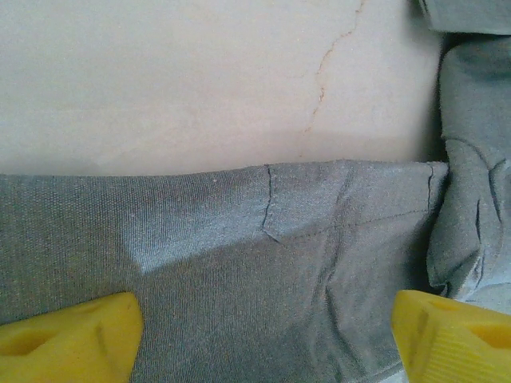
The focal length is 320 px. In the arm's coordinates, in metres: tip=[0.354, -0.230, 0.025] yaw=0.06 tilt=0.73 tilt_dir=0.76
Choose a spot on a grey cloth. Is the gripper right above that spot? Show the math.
Grey cloth: at (265, 271)
Where the gripper would land: (242, 298)
Offset right in the picture: about 0.008 m
Offset up in the picture: about 0.008 m
Picture right, in the arm's axes = (cos(yaw), sin(yaw)) = (cos(0.06), sin(0.06)) = (0.998, 0.060)
Picture up, in the arm's axes = (-sin(yaw), cos(yaw)) = (-0.060, 0.998)
Move = offset right * picture right + offset up * picture up = 0.008 * (0.998, 0.060) + 0.008 * (-0.060, 0.998) = (0.008, 0.008) m
Target = tip + move = (0.354, -0.230) + (0.008, 0.008) = (0.362, -0.222) m
Length of the move = sqrt(0.008^2 + 0.008^2) = 0.011 m
Lined up (within 0.02 m)? 0.011 < 0.02, so yes
